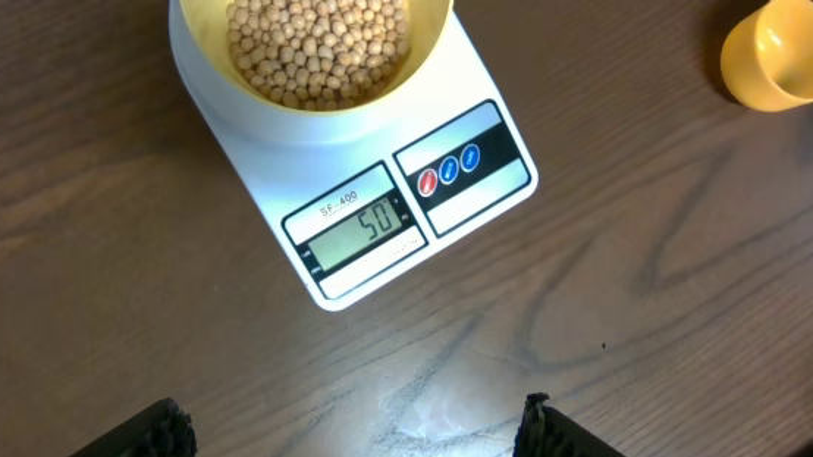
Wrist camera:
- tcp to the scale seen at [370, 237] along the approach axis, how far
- Approximately 18.0 cm
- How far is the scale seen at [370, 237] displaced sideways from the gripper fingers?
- Right: 0.7 cm
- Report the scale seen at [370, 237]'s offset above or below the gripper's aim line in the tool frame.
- Down: 3.3 cm
